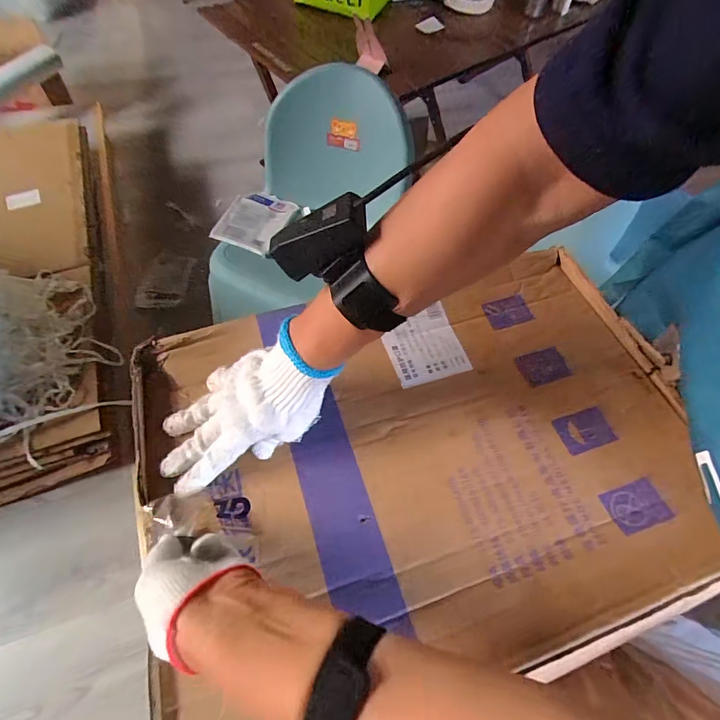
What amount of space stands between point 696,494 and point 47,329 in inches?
38.80

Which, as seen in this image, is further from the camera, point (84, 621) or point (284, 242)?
point (84, 621)

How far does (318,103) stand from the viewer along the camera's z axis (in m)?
0.825

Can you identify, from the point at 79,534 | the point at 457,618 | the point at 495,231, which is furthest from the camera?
the point at 79,534

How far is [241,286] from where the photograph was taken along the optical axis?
78.9 cm

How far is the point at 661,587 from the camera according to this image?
14.12 inches

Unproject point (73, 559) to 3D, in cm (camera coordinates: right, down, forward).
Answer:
(-48.7, 34.0, 69.1)

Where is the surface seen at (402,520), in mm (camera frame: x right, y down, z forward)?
(40, 153, 391)

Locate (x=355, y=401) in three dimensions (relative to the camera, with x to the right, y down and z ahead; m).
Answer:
(-0.005, 0.046, 0.458)

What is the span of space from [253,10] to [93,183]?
1.988 feet

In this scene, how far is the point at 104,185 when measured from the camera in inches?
44.08

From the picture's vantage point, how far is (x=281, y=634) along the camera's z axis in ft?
0.727

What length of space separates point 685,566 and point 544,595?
0.437 feet

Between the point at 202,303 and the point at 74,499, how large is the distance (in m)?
0.634

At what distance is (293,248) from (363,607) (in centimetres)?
29.8

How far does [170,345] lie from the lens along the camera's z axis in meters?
0.455

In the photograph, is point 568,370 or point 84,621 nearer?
point 568,370

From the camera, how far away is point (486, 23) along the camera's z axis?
1290 mm

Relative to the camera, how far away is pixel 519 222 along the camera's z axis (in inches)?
9.55

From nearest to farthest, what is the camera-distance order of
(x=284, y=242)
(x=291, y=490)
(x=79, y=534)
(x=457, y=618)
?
(x=284, y=242) < (x=457, y=618) < (x=291, y=490) < (x=79, y=534)

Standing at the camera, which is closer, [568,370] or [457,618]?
[457,618]

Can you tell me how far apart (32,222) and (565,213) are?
1638mm

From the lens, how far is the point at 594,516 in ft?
1.319
